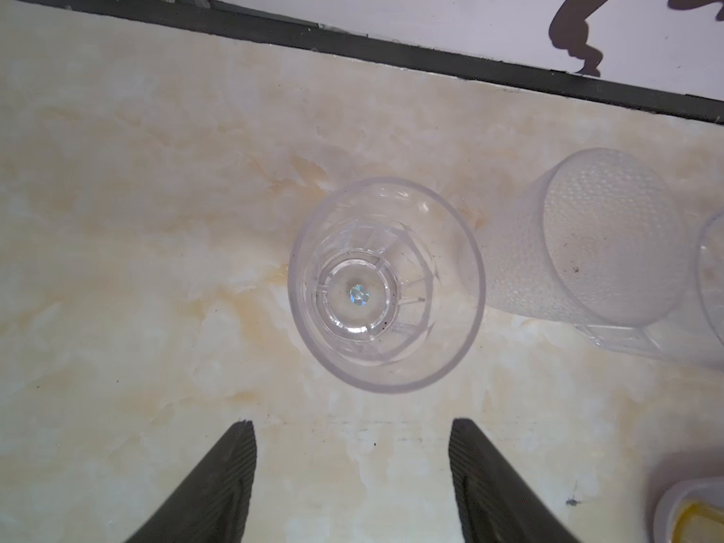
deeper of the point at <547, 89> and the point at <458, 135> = point at <547, 89>
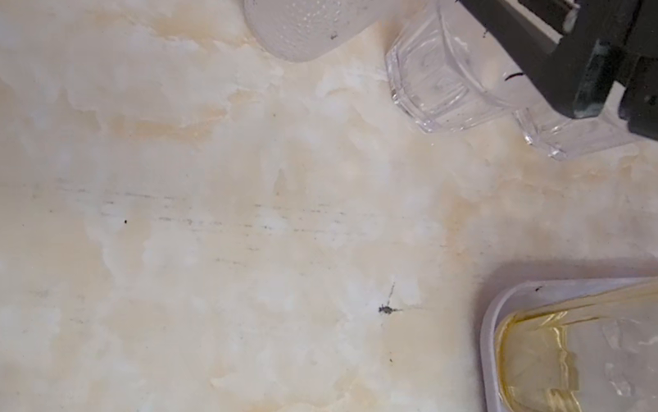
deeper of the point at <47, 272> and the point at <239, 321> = point at <239, 321>
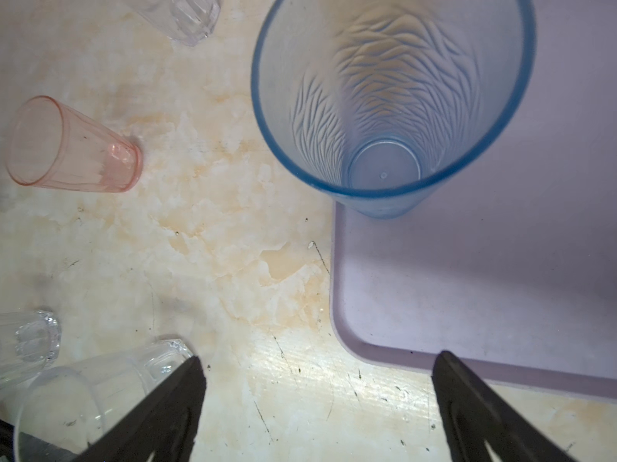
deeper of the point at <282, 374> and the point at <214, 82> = point at <214, 82>
